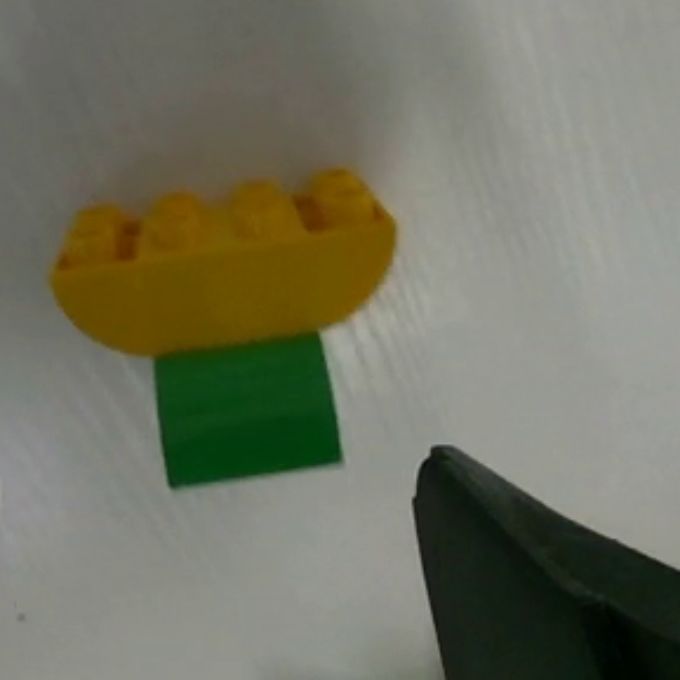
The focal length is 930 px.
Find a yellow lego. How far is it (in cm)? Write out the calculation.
Position in the image: (264, 264)
Edges: (54, 293), (394, 239)
Size in pixels = sqrt((394 - 54)^2 + (293 - 239)^2) = 344 px
Physical size ≈ 6.0 cm
Distance = focal length * physical size / size in pixels = 930 * 6.0 / 344 = 16.2 cm
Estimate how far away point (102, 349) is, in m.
0.205
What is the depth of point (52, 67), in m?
0.181
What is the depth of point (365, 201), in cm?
17.2
